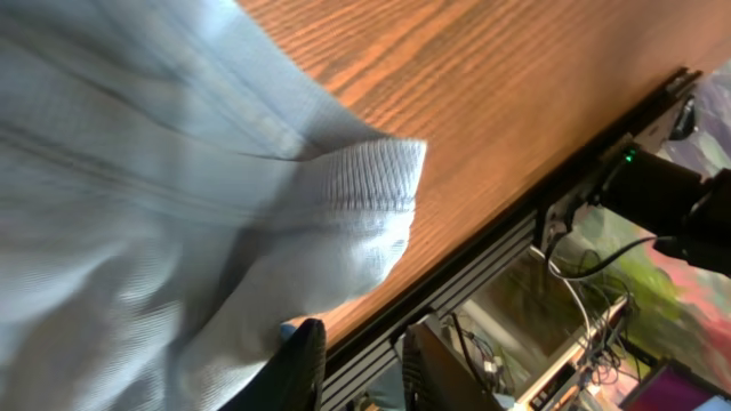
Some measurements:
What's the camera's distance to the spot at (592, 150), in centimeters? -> 35.3 centimeters.
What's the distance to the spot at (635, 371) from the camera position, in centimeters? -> 150.0 centimeters.
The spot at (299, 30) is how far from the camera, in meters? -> 0.148 meters.
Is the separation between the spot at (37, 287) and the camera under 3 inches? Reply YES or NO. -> NO.
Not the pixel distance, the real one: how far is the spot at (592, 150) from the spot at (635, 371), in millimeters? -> 1620 millimeters.
